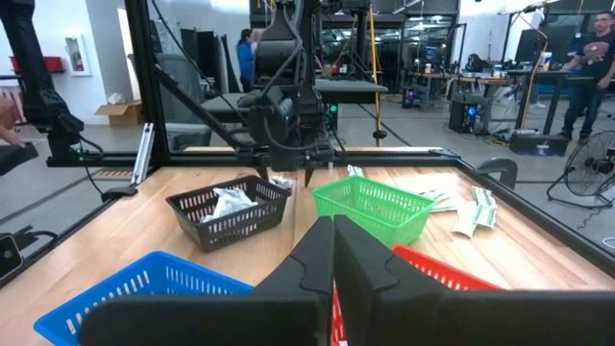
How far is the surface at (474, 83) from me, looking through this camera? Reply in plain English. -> Around 361.7 cm.
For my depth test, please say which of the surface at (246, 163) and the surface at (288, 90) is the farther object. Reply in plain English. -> The farther one is the surface at (246, 163).
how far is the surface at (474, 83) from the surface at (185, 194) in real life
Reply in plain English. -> Estimated: 395.2 cm.
